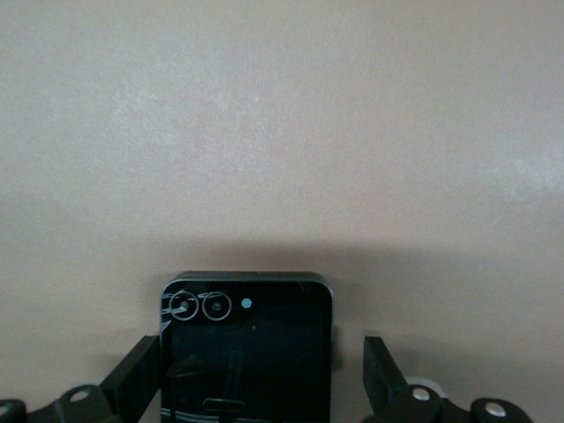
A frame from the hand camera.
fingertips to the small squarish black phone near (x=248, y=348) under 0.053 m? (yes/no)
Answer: yes
